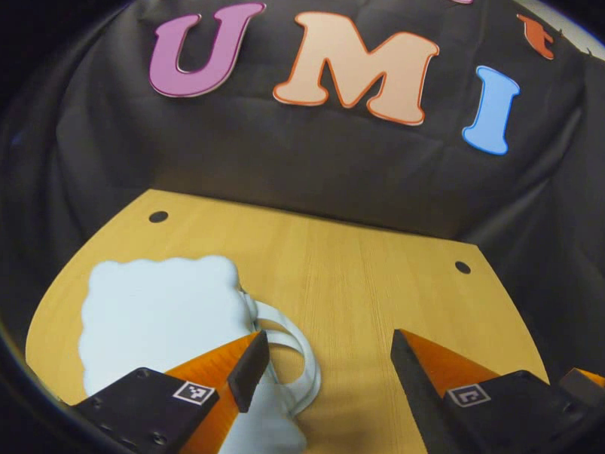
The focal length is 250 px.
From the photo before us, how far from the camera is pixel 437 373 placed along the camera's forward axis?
7.6cm

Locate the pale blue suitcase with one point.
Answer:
(154, 320)

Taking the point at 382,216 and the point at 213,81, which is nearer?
the point at 213,81

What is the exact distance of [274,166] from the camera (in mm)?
571

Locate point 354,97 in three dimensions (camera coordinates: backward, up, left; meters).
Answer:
(-0.439, 0.316, -0.101)

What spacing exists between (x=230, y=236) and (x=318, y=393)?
40.3 cm

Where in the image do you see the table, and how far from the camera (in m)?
(365, 292), 0.437 m

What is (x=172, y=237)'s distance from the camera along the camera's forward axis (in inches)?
19.58

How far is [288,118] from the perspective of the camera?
488mm

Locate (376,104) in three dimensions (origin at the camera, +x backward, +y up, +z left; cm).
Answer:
(-44.4, 30.5, -15.0)

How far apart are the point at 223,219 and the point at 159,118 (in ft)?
1.175

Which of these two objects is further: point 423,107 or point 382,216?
point 382,216

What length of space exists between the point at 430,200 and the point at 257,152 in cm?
46.7

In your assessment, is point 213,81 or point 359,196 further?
point 359,196

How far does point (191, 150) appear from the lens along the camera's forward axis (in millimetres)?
555

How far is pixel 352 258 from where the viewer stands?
0.525 metres

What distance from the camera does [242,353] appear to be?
112mm

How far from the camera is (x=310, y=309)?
390 millimetres

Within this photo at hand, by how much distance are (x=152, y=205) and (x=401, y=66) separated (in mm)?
728
